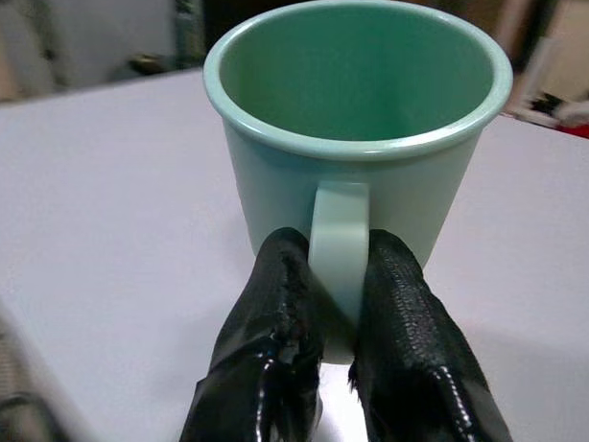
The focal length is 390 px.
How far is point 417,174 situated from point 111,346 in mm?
222

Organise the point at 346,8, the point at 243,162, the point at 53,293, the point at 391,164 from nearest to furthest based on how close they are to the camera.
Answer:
the point at 391,164 → the point at 243,162 → the point at 346,8 → the point at 53,293

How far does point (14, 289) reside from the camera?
267 millimetres

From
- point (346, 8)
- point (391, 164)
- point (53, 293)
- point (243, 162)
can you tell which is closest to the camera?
point (391, 164)

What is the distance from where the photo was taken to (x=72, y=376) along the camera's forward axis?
0.732 feet

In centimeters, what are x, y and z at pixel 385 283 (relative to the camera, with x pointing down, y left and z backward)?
(1.1, -1.6, -7.0)

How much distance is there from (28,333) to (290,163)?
0.238m

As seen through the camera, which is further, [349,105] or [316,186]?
[349,105]

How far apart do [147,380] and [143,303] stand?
0.188 ft

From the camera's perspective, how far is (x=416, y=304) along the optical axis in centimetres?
6.5

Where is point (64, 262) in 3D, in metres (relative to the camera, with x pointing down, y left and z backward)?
(0.030, 0.168, -0.290)

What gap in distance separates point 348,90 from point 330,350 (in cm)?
10.3

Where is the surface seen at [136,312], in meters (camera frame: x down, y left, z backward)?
(0.060, 0.103, -0.259)

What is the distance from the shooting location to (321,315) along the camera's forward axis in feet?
0.263

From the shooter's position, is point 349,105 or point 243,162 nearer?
point 243,162

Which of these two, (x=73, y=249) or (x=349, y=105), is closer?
(x=349, y=105)

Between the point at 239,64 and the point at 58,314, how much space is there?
0.216 metres

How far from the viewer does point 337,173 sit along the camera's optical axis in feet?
0.274

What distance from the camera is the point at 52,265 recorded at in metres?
0.286

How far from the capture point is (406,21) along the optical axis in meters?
0.127

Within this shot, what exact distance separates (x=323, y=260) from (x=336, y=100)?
0.313ft

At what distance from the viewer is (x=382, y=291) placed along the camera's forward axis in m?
0.069

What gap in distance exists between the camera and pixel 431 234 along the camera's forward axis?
0.119 meters
